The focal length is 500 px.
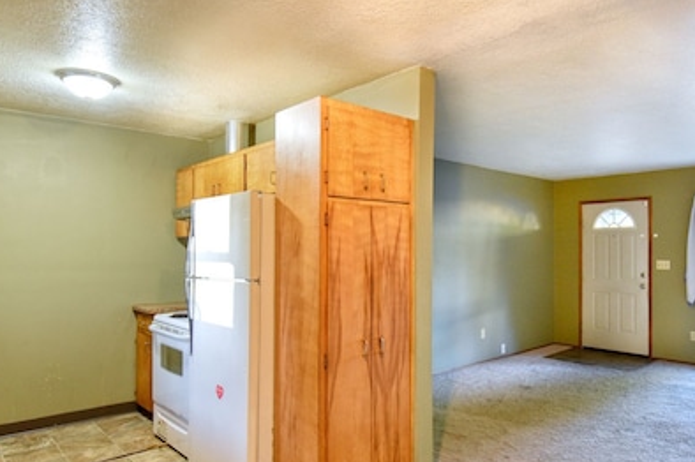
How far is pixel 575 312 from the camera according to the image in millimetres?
6840

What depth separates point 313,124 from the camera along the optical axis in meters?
2.60

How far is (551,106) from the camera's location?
139 inches

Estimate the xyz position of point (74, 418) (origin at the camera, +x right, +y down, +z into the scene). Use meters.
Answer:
(-2.14, 1.53, 4.42)

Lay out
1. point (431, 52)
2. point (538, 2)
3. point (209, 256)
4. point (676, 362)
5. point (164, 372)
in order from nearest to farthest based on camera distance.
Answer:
point (538, 2)
point (431, 52)
point (209, 256)
point (164, 372)
point (676, 362)

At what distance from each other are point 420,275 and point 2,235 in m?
3.30

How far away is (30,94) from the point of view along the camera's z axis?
3.85 meters

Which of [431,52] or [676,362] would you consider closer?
[431,52]

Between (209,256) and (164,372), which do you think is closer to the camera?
(209,256)

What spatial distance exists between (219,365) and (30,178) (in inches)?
97.6

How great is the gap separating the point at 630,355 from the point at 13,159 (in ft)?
22.6

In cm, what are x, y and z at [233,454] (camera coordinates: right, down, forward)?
(-60, 123, 286)

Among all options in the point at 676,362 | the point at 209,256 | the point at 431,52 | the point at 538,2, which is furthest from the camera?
the point at 676,362

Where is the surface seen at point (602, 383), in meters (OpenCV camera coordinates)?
(2.70, 1.62, 4.92)

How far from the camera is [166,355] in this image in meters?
3.80

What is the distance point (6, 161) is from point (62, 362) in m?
1.61

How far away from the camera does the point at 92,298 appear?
4.57m

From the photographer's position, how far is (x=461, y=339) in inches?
227

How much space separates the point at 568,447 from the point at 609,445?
31 centimetres

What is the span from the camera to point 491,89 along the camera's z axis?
3205 millimetres

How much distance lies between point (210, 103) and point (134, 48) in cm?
100

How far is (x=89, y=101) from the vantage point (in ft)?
13.0

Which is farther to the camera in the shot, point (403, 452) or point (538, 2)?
point (403, 452)
